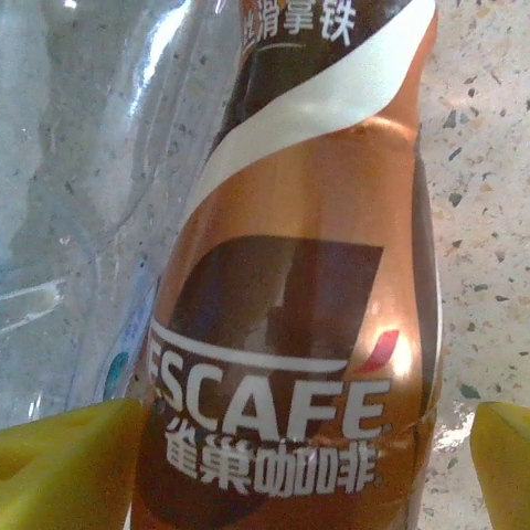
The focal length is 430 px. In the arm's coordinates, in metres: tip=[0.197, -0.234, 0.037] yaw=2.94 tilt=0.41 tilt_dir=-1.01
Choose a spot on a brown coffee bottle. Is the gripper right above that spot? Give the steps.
Brown coffee bottle: at (295, 364)
Spot straight below the gripper: (307, 422)
Error right in the image ≈ 0.008 m (as if seen from straight overhead; perspective puts the point's pixel left of the landing spot)
Error up in the image ≈ 0.026 m
Image right, in the arm's axes = (cos(yaw), sin(yaw)) = (cos(2.94), sin(2.94)) = (-0.980, 0.200)
Image up, in the arm's axes = (-sin(yaw), cos(yaw)) = (-0.200, -0.980)
Move = error right × image right + error up × image up = 0.008 × (-0.980, 0.200) + 0.026 × (-0.200, -0.980) = (-0.013, -0.024) m
Target = tip + move = (0.197, -0.234) + (-0.013, -0.024) = (0.184, -0.258) m
Distance to move = √((-0.013)² + (-0.024)²) = 0.027 m
Lined up (within 0.02 m)? 0.027 ≥ 0.02, so no
